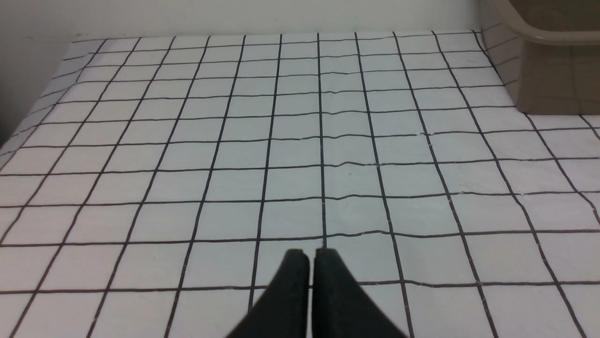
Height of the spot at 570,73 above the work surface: 5.1 cm
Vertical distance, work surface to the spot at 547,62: 6.2 cm
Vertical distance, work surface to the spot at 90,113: 0.0 cm
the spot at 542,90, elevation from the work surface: 3.0 cm
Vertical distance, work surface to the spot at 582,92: 3.0 cm
